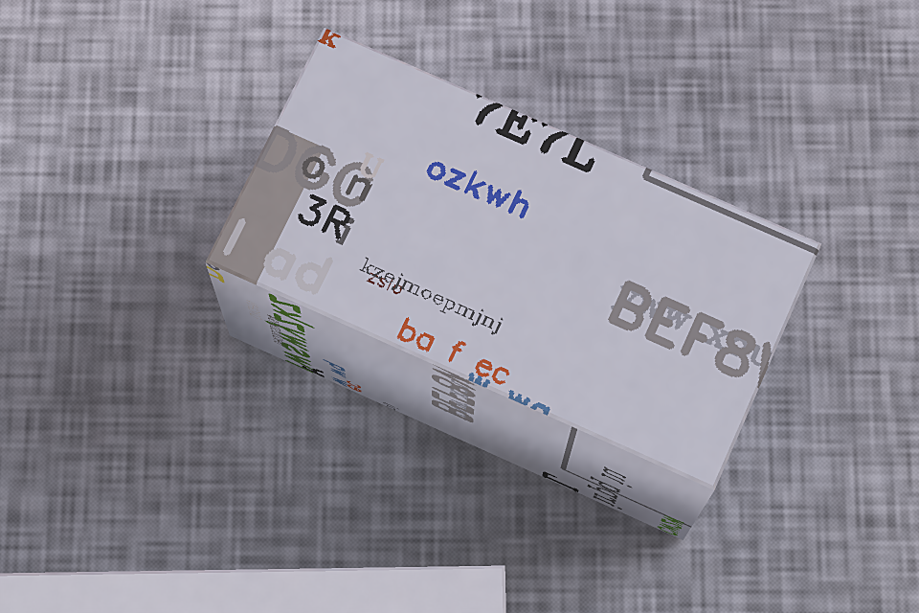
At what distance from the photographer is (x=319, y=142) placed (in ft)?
1.927

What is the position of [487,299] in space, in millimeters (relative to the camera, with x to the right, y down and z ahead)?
(7, -2, 577)

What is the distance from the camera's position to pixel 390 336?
574 mm

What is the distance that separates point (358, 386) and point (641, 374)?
9.7cm

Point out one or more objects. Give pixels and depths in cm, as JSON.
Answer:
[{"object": "box", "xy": [506, 283], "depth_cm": 57.8}]

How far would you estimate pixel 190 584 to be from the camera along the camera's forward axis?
557 millimetres

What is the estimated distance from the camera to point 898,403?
2.127 ft

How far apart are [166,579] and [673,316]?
140 mm

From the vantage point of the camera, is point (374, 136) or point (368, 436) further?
point (368, 436)

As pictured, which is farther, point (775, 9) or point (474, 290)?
point (775, 9)

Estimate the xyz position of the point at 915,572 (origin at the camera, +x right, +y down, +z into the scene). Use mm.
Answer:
(125, 73, 636)

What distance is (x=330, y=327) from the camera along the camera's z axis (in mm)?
585

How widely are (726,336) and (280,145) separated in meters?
0.122

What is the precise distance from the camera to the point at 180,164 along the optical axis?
0.664 m

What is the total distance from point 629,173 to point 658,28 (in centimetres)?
10.3

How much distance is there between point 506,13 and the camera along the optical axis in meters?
0.677

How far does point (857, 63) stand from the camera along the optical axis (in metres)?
0.675

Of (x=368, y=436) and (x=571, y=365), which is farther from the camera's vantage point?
(x=368, y=436)
